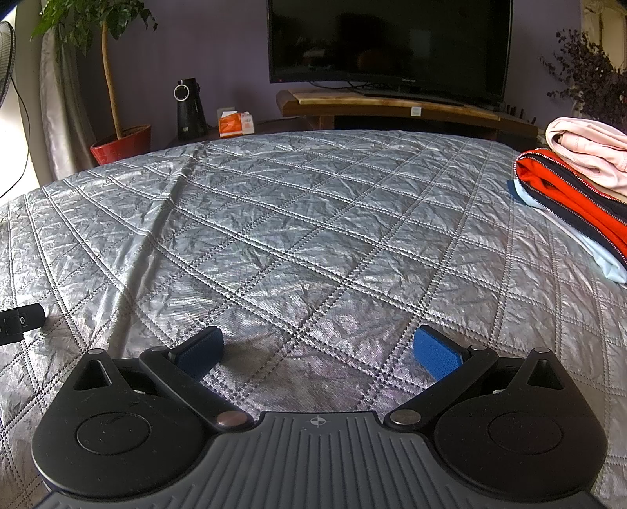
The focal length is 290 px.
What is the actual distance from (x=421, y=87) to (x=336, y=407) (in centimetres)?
125.2

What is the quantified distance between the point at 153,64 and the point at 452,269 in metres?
1.455

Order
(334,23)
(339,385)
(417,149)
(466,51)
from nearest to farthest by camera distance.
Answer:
(339,385) < (417,149) < (334,23) < (466,51)

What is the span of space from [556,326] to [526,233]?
12.8cm

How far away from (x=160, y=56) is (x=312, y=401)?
4.837ft

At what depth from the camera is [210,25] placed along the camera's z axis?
90.2 centimetres

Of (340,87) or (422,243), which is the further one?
(340,87)

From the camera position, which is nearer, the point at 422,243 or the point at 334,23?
the point at 422,243

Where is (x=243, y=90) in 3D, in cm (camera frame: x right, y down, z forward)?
(-34.2, -80.0, 113.8)

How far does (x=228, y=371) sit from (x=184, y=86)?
1.148 meters

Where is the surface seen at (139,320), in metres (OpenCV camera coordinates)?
(-0.118, 0.036, 0.165)

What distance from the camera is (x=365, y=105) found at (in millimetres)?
875

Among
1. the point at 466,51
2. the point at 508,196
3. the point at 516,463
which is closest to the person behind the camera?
the point at 516,463

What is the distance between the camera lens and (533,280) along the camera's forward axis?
19.3 centimetres

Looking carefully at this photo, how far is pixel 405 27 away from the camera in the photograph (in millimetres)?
815

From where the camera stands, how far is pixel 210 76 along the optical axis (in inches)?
41.70

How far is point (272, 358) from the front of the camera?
149 mm

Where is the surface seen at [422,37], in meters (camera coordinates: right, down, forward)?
(0.408, -0.904, 0.845)

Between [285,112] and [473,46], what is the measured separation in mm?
897

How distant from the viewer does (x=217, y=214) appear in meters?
0.266

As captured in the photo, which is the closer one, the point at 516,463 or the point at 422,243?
the point at 516,463

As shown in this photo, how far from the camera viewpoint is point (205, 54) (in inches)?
38.85

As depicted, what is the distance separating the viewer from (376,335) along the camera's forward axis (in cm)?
16.1
